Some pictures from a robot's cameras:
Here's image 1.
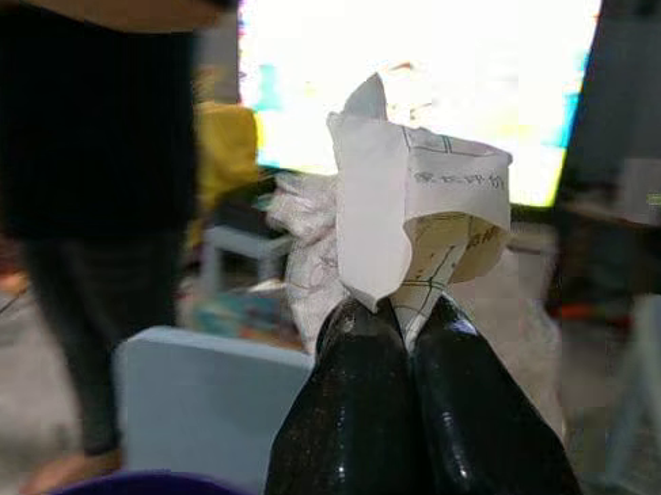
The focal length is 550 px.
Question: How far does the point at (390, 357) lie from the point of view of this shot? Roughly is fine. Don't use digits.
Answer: three inches

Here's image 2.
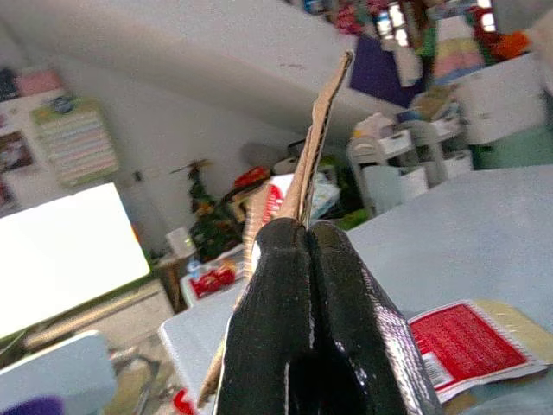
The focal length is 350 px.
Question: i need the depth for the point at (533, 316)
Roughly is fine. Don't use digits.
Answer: eleven inches

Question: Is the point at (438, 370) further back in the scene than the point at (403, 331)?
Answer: yep

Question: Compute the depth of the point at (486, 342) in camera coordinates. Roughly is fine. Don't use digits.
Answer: ten inches

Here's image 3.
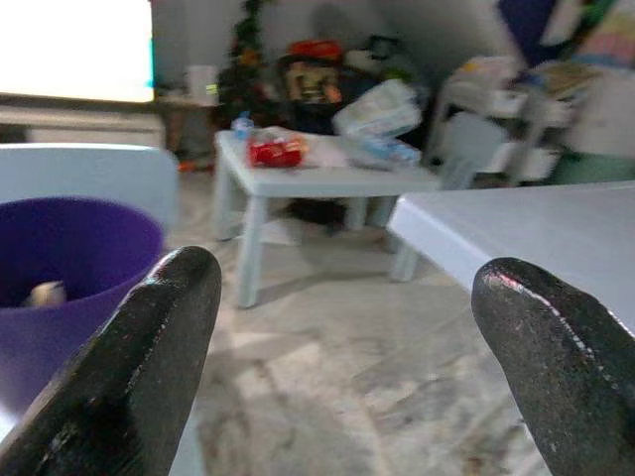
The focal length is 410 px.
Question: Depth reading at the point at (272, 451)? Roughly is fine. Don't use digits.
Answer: thirty-six inches

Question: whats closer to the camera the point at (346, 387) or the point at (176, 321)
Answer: the point at (176, 321)

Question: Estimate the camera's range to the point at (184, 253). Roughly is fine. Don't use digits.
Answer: four inches

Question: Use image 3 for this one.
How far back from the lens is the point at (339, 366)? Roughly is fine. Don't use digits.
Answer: forty-six inches

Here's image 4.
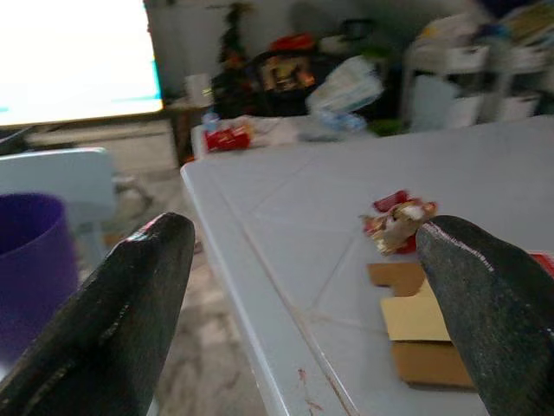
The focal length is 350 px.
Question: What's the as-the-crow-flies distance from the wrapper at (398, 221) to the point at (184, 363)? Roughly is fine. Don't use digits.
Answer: thirty-eight inches

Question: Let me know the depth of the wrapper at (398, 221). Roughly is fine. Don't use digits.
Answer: eleven inches

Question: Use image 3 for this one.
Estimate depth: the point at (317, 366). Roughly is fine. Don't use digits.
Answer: forty-six inches

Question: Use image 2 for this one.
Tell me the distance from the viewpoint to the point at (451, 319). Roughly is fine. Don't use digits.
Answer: twelve inches

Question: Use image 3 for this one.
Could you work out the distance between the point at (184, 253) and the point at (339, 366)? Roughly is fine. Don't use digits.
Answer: forty-five inches

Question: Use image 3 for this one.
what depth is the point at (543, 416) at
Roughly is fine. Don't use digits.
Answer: three inches

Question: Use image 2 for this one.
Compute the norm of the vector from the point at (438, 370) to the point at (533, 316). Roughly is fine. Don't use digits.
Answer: four inches

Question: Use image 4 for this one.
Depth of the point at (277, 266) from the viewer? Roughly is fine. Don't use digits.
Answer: eleven inches

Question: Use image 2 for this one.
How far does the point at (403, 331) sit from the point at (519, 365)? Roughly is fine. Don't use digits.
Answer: nine inches

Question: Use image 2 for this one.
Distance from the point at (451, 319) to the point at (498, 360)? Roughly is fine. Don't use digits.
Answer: two inches

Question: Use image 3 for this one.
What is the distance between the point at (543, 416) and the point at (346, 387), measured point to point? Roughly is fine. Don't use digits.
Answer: forty-three inches

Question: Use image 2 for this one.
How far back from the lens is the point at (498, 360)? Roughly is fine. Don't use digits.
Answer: ten inches

